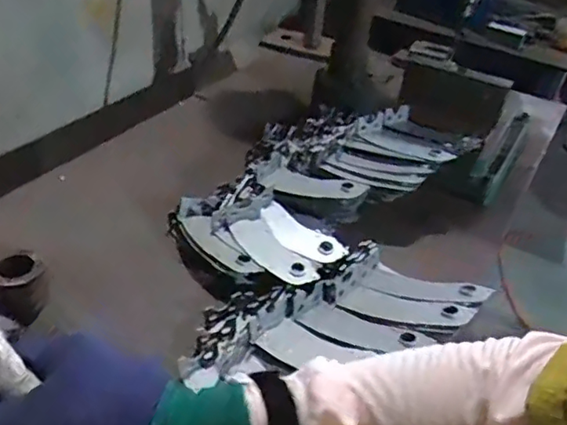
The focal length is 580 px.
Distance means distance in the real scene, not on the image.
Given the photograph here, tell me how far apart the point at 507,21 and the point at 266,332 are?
1.476 m

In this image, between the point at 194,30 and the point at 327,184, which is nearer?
the point at 327,184

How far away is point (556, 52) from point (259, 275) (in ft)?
5.134

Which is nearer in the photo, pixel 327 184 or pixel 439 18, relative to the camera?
pixel 327 184

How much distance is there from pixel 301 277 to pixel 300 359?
0.151 meters

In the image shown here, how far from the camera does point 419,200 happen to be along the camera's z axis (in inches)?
42.51

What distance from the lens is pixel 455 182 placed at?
44.13 inches

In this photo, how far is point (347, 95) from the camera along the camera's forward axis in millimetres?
1415

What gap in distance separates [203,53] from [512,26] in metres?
0.983

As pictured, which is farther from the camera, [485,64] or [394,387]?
[485,64]

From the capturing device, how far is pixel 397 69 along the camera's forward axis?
172.2cm

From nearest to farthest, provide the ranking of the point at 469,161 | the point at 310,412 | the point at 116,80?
the point at 310,412
the point at 469,161
the point at 116,80

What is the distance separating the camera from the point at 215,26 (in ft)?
6.296

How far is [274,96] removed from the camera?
1352 millimetres

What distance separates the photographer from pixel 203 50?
1888 millimetres

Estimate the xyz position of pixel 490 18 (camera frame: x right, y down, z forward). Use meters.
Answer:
(0.636, -0.596, 1.813)

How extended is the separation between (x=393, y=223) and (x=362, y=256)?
21.5cm

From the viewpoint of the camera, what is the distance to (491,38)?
1.866 metres

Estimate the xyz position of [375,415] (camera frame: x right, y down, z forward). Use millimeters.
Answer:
(55, 121, 349)

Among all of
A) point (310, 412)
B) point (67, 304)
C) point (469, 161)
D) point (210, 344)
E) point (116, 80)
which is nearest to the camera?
point (310, 412)

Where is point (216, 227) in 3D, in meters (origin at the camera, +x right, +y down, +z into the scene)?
(-0.108, 0.024, 0.944)

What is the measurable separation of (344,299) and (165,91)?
1.291m

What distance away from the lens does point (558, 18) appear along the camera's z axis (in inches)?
71.44
